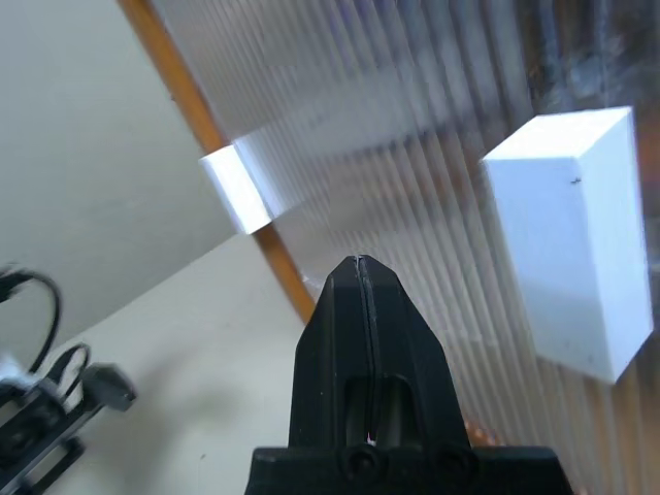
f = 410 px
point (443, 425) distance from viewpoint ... 0.063 meters
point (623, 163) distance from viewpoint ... 0.080 meters
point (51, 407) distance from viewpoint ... 0.249 meters
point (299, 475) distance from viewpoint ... 0.055 meters
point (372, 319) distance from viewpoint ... 0.077 meters
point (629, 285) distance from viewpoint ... 0.090 meters
